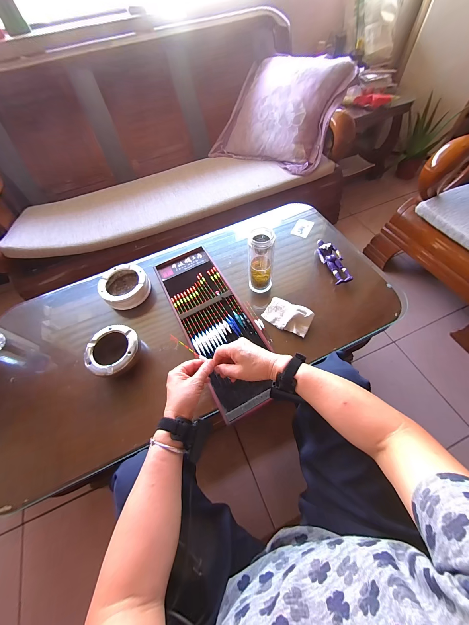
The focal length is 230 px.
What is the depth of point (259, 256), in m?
0.613
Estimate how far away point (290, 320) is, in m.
0.622
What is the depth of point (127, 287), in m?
0.695
